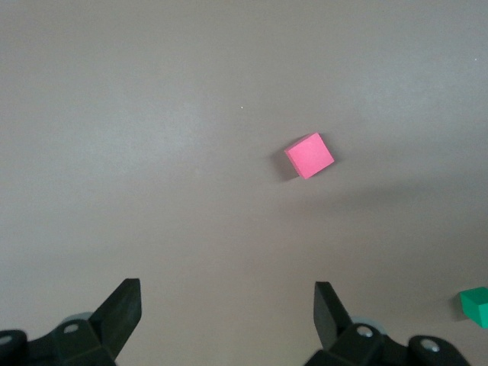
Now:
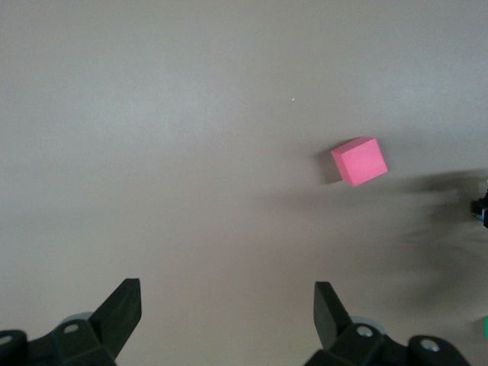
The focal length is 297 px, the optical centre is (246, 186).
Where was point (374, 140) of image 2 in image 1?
[316, 134]
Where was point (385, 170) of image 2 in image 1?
[332, 160]
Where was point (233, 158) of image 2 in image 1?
[194, 168]
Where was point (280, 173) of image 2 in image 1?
[239, 177]
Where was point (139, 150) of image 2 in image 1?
[107, 171]
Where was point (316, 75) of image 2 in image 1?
[259, 83]
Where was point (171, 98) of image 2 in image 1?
[131, 120]
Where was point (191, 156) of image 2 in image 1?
[155, 171]
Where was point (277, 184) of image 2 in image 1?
[238, 188]
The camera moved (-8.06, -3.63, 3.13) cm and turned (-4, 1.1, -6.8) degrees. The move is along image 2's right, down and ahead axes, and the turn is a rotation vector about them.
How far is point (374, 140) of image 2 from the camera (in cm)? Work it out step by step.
In image 1: (316, 134)
Lens distortion: small
Corrected for the turn = (316, 134) rotated by (4, -1.1, 6.8) degrees = (318, 121)
Disparity in x = 318 - 374 = -56 px
Pixels from centre = 318 - 246 = 72 px
Depth = (focal length · move right - pixels from centre · move ahead) / disparity = (297 · (-8.06) - 72 · 3.13) / (-56) = (-2393.82 - 225.36) / (-56) = -2619.18 / (-56) = 46.8 cm
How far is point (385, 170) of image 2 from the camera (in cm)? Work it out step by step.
In image 1: (332, 160)
Lens distortion: small
Corrected for the turn = (332, 160) rotated by (4, -1.1, 6.8) degrees = (330, 149)
Disparity in x = 330 - 385 = -55 px
Pixels from centre = 330 - 246 = 84 px
Depth = (focal length · move right - pixels from centre · move ahead) / disparity = (297 · (-8.06) - 84 · 3.13) / (-55) = (-2393.82 - 262.92) / (-55) = -2656.74 / (-55) = 48.3 cm
